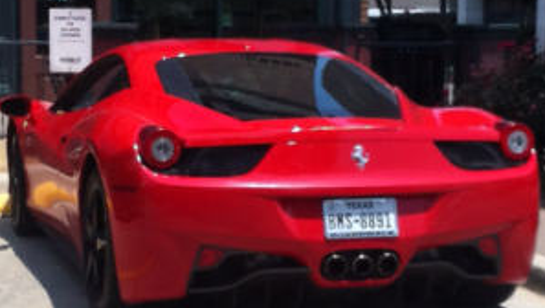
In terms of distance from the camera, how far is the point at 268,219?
5.84 meters

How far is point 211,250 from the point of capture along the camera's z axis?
5890 millimetres

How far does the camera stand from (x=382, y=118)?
6638 millimetres

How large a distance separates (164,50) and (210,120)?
3.89 feet

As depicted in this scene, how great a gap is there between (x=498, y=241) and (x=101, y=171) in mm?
1930

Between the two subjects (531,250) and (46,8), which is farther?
(46,8)

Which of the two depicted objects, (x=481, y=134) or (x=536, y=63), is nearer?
(x=481, y=134)

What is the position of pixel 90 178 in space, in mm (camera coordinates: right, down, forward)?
(-917, 125, 6651)

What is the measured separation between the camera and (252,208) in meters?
5.83

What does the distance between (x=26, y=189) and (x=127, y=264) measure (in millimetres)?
2866

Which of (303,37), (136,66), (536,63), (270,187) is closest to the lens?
(270,187)

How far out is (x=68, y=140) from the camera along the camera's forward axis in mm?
7240

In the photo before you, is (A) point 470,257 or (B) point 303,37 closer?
(A) point 470,257

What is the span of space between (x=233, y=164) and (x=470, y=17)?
134 feet

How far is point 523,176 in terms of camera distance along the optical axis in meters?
6.39

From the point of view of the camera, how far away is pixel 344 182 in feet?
19.5

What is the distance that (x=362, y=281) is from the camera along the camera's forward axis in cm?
600

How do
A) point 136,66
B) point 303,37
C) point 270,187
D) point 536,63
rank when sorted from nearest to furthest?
1. point 270,187
2. point 136,66
3. point 536,63
4. point 303,37

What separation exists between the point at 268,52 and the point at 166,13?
31.8ft

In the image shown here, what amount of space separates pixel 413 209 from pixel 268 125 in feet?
2.57

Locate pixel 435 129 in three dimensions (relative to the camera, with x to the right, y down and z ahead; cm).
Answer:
(78, -12, 632)

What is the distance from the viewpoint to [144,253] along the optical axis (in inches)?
233

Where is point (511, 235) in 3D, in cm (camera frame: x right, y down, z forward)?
(115, 40, 637)
